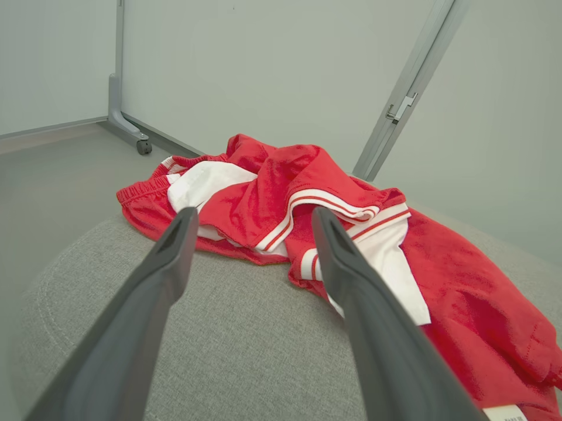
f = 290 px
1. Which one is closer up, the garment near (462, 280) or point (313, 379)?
point (313, 379)
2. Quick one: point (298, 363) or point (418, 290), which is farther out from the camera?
point (418, 290)
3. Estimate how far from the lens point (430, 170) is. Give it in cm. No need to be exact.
~76 cm
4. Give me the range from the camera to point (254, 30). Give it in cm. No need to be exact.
~75 cm
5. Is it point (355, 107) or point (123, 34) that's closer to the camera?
point (355, 107)
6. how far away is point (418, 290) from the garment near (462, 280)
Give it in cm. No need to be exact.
~4 cm
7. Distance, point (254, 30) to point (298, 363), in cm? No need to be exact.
~81 cm
